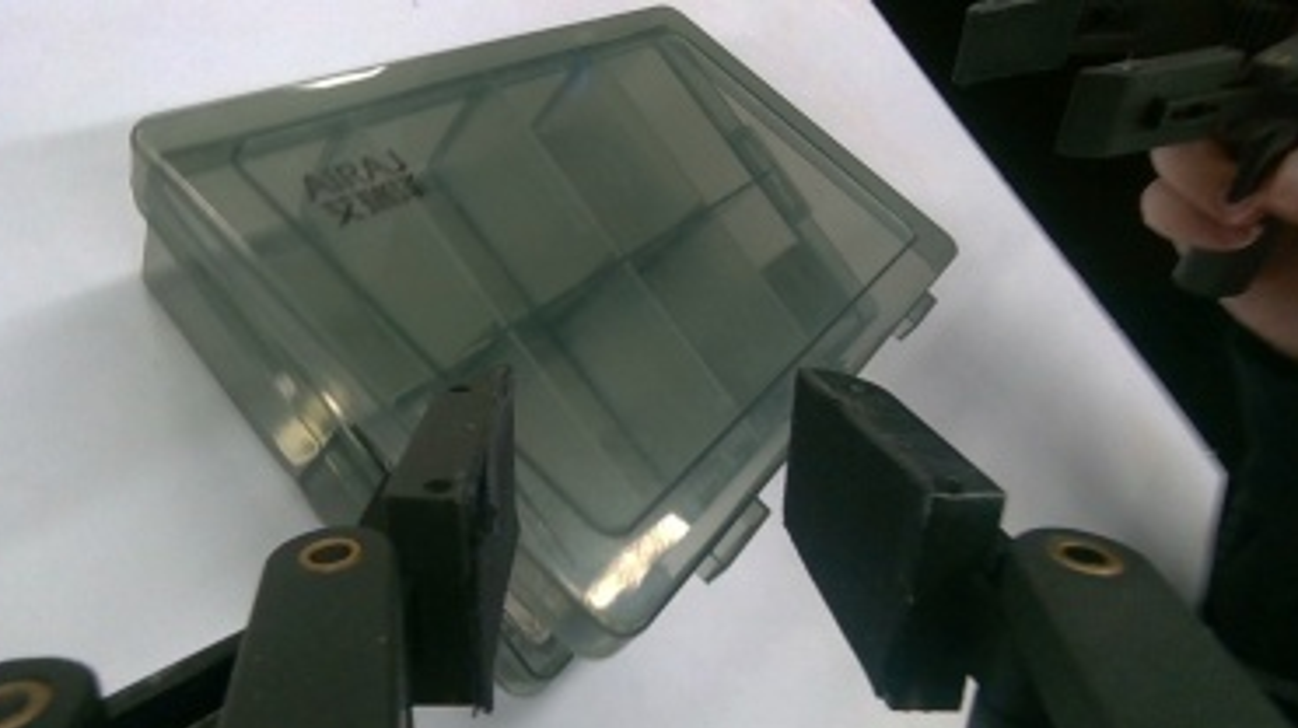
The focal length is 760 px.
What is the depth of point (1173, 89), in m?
0.20
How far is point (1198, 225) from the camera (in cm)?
28.1
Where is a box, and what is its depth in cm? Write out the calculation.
Pixel: (537, 299)
Opposite edges: (307, 82), (761, 493)
Apparent size = √((761 − 307)² + (493 − 82)²) = 612 px
Real size ≈ 15.3 cm
Depth = focal length × real size / apparent size = 760 × 15.3 / 612 = 19.0 cm
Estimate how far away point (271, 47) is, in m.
0.23
